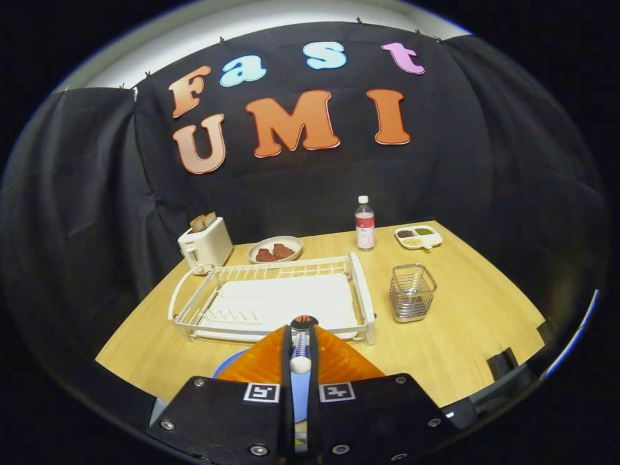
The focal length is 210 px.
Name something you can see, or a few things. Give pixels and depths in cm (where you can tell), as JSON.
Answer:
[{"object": "blue plate", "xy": [300, 395]}, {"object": "seasoning bottle", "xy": [301, 357], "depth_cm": 9.4}, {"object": "desk", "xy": [460, 336], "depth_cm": 26.2}, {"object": "dish rack", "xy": [274, 297], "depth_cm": 49.4}]

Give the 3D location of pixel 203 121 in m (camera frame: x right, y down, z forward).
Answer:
(-0.463, -0.579, 0.730)

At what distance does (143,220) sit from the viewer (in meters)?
0.791

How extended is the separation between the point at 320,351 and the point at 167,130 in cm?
115.3

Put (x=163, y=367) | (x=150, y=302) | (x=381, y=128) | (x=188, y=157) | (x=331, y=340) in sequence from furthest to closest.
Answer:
(x=188, y=157), (x=381, y=128), (x=150, y=302), (x=163, y=367), (x=331, y=340)

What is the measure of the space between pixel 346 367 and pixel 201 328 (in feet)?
1.211

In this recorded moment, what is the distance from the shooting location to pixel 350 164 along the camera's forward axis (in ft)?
2.608

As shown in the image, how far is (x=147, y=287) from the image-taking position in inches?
31.21

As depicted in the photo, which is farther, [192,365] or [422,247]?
[422,247]

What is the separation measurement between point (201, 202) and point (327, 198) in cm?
58.7

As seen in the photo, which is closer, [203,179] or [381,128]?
[381,128]

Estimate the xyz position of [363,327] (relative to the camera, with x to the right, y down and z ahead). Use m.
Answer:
(0.087, 0.171, 0.298)

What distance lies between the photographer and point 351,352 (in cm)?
9.7

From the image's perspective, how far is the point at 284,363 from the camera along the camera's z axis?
0.287 feet

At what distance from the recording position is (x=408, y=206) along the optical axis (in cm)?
84.1

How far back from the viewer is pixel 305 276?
57.2 centimetres

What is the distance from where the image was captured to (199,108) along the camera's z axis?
0.701 metres

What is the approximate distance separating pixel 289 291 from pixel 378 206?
22.16 inches
